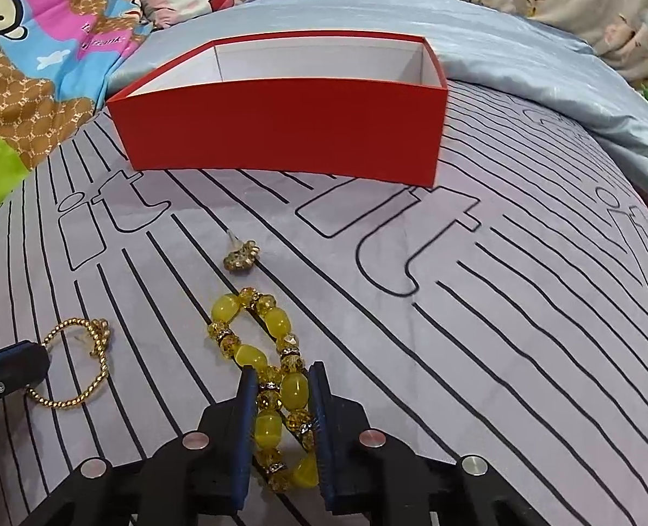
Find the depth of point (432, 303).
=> 14.7 cm.
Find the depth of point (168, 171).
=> 22.9 cm.
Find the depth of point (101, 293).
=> 15.6 cm.
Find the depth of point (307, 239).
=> 17.5 cm.
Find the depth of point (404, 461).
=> 6.4 cm.
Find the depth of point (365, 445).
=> 7.0 cm.
